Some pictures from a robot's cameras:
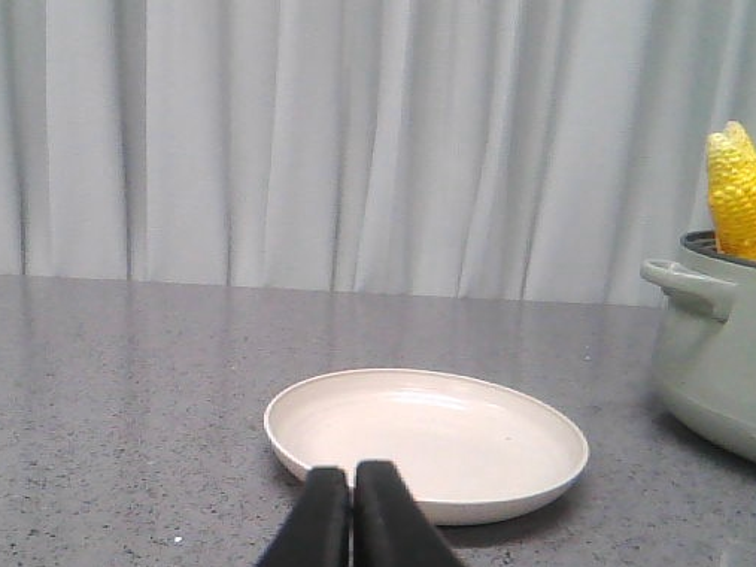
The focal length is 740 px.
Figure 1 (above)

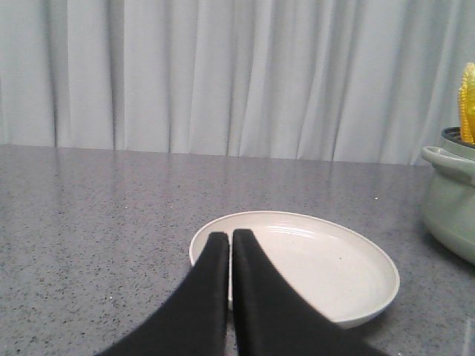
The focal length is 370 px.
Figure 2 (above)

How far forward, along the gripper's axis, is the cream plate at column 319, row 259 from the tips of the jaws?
Approximately 22.0 cm.
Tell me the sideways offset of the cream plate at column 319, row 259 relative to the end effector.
9.7 cm to the right.
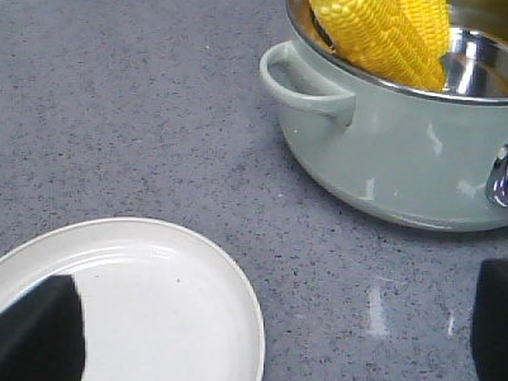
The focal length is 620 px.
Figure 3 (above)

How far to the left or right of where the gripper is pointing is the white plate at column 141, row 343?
8.2 cm to the left.
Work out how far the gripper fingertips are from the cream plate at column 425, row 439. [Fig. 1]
Approximately 36.8 cm.
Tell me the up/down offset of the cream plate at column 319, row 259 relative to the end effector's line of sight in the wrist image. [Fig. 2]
16.8 cm down.
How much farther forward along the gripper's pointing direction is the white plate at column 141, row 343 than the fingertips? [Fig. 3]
Approximately 21.6 cm.
